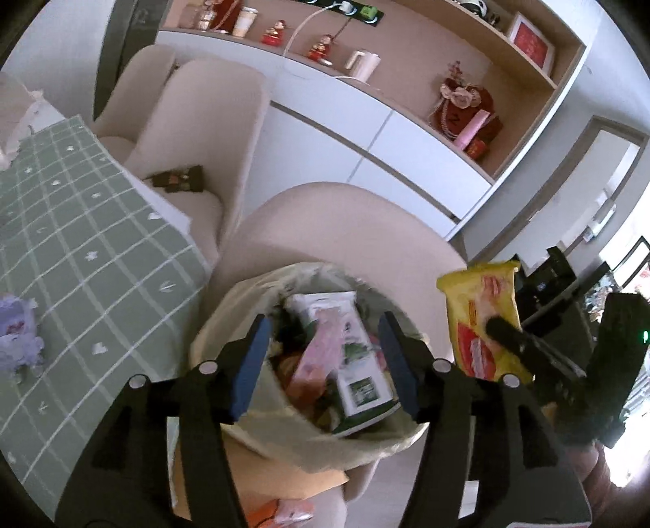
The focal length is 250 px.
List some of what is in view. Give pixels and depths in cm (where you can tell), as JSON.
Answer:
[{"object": "lined trash bin", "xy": [215, 325], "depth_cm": 22.1}, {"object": "crumpled purple wrapper", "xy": [18, 337]}, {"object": "green checked table", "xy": [81, 252]}, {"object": "pink wrapper", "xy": [321, 349], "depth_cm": 24.0}]

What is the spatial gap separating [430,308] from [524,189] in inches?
101.36

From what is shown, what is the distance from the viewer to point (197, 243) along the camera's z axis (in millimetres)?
684

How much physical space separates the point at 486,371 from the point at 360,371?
0.127 metres

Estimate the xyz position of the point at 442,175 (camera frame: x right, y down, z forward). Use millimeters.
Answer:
(403, -279, 738)

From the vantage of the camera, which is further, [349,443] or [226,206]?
[226,206]

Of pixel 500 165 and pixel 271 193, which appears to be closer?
pixel 500 165

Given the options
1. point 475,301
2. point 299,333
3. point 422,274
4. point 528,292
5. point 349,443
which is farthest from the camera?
point 528,292

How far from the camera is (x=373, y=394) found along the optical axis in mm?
221

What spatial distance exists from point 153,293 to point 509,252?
2804 millimetres

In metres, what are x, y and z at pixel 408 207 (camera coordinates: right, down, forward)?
(0.311, -0.183, 0.850)

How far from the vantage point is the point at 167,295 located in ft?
0.712

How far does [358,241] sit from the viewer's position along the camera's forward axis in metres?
0.303

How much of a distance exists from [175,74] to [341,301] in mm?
861

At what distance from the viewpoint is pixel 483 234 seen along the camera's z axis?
2388 millimetres

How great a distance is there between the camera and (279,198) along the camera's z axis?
0.897 feet

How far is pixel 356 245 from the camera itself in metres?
0.305

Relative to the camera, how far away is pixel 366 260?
0.313m
